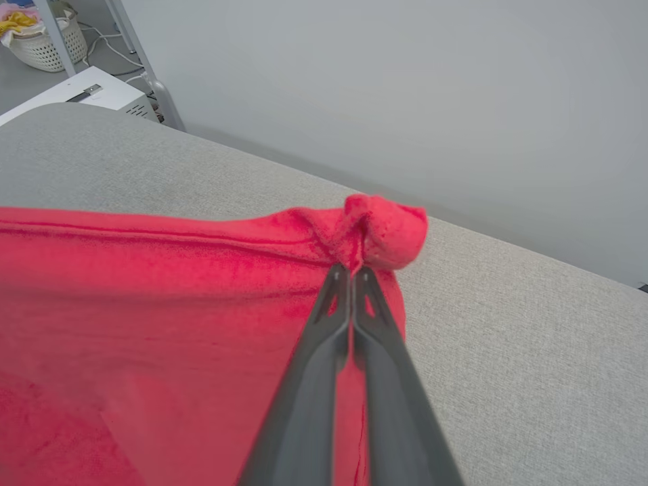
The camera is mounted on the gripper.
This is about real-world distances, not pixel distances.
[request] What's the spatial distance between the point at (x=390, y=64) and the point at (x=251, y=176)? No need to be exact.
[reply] 26 cm
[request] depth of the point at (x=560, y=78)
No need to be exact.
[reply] 38 cm
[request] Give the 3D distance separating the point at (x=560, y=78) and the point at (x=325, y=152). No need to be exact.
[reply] 42 cm
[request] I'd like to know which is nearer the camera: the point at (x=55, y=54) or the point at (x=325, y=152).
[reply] The point at (x=325, y=152)
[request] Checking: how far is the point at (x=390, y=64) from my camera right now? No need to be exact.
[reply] 47 cm
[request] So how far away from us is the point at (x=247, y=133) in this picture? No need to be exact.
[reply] 78 cm
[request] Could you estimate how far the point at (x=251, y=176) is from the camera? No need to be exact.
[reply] 46 cm
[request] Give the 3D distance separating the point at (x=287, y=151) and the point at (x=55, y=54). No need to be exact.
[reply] 116 cm
